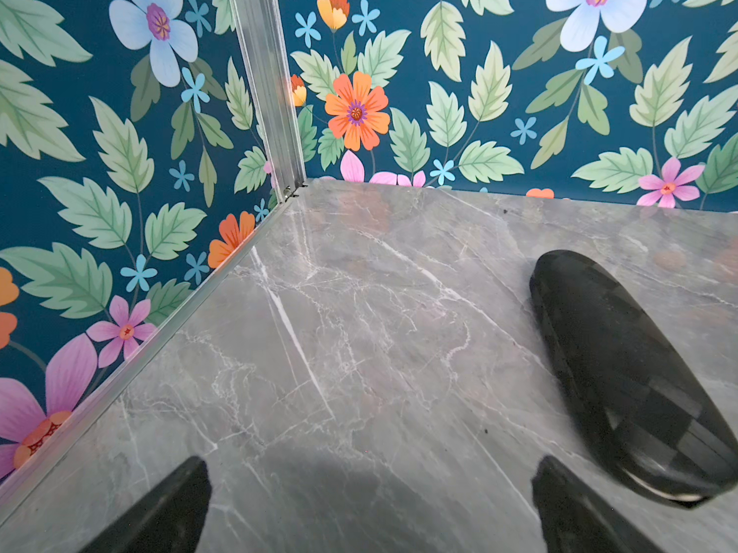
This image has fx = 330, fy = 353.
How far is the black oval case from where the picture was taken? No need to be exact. It's about 17cm away.
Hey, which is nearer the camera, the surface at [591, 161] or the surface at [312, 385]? Should be the surface at [312, 385].
